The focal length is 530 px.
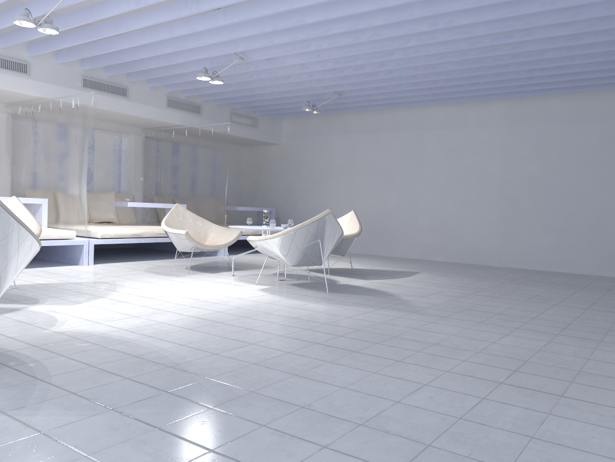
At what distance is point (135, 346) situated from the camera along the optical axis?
9.02ft

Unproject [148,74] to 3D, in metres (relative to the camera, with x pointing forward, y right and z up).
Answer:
(7.30, -2.18, 2.14)

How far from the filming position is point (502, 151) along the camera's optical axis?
8080 millimetres

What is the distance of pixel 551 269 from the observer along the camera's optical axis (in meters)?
7.70

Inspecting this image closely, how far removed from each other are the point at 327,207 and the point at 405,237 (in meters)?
1.66

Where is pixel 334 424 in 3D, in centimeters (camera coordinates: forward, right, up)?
(185, 9, -67)

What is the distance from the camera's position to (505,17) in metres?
4.56

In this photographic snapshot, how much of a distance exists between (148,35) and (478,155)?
5157mm

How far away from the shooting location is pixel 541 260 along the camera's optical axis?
7.77 m

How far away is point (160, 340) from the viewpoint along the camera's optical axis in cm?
289

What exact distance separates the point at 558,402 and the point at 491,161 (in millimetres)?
6507

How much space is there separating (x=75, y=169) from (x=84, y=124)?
0.54 m

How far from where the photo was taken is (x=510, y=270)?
7573 mm

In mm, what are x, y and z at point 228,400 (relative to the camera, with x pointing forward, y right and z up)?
(2042, -303, -648)

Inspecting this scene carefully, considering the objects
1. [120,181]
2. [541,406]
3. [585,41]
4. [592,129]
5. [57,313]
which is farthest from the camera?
[120,181]

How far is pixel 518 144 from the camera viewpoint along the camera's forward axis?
313 inches

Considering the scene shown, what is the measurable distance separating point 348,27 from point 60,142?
375cm

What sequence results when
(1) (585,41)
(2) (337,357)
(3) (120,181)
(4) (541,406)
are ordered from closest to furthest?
(4) (541,406) < (2) (337,357) < (1) (585,41) < (3) (120,181)

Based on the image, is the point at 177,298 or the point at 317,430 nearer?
the point at 317,430

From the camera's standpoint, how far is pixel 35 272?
5359 mm

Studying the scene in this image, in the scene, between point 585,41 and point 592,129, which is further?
point 592,129

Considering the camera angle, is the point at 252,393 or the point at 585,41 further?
the point at 585,41

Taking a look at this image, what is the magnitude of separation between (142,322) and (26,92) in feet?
14.8
